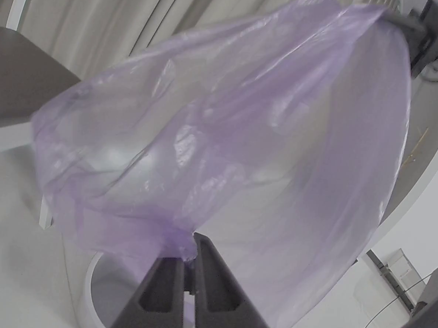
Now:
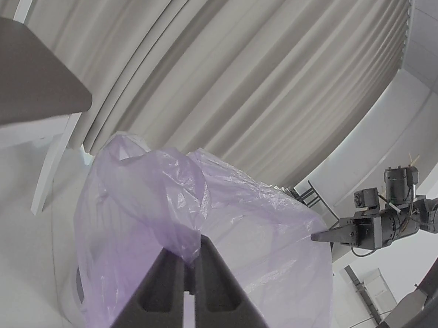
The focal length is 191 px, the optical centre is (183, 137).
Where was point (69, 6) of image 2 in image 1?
[61, 11]
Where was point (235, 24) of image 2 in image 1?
[230, 13]
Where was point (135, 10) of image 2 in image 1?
[128, 7]
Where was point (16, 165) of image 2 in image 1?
[20, 179]
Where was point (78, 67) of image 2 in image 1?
[76, 72]
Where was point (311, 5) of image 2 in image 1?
out of view
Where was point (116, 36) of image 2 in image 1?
[112, 35]
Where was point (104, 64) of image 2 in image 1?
[102, 66]
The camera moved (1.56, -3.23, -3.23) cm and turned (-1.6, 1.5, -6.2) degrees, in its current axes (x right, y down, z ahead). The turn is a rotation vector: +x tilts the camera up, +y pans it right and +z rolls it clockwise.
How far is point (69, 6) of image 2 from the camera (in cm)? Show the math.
In image 1: (61, 11)
Lens distortion: too large to triangulate
Estimated depth ≈ 49.6 cm
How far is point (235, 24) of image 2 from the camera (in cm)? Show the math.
In image 1: (230, 13)
Lens distortion: too large to triangulate
Estimated depth ≈ 70.6 cm
